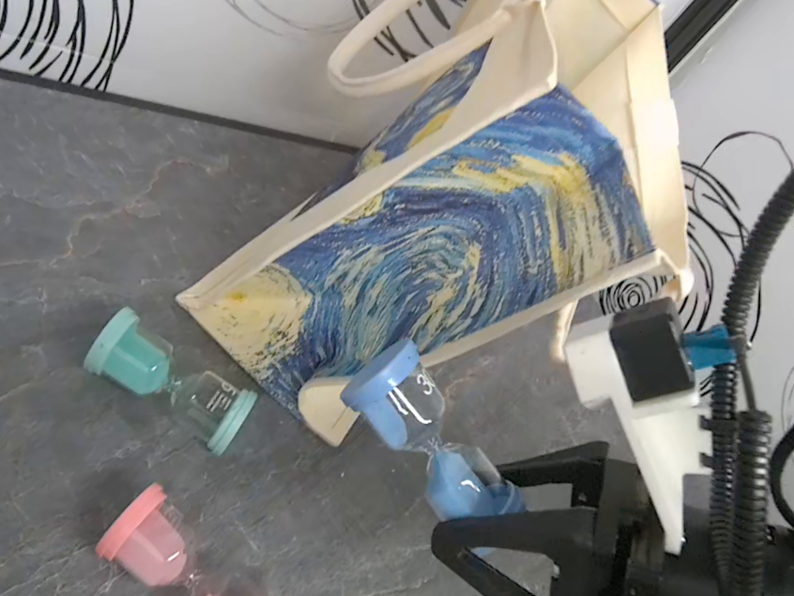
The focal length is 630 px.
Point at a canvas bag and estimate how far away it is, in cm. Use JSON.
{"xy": [508, 202], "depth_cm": 38.6}
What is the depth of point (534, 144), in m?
0.341
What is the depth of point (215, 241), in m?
0.525
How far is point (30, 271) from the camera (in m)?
0.417
